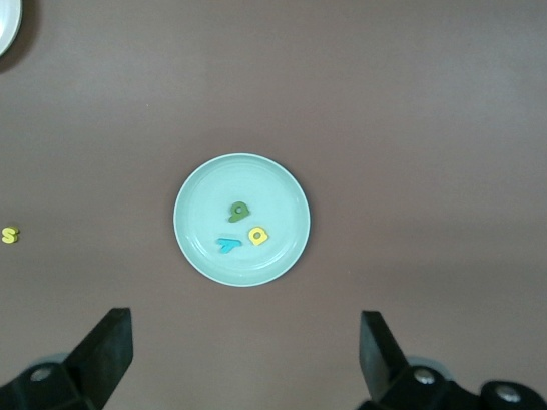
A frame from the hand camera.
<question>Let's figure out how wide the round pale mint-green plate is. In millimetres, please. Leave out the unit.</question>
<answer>198</answer>
